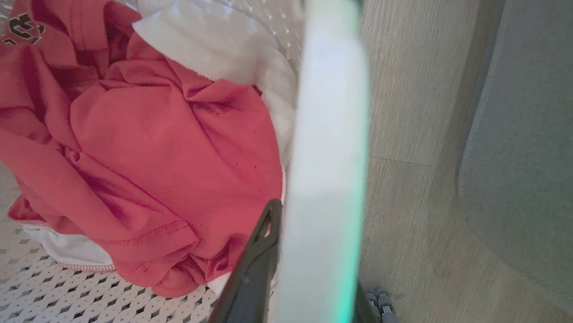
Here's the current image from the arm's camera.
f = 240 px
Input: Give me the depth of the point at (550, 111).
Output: 16.4 cm.
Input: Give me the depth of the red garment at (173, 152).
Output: 17.4 cm.
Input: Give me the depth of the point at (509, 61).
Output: 21.3 cm.
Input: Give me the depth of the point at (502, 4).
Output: 23.4 cm.
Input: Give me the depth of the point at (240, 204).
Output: 18.4 cm.
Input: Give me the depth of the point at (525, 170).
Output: 17.7 cm.
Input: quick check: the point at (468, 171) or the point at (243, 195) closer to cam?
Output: The point at (243, 195).
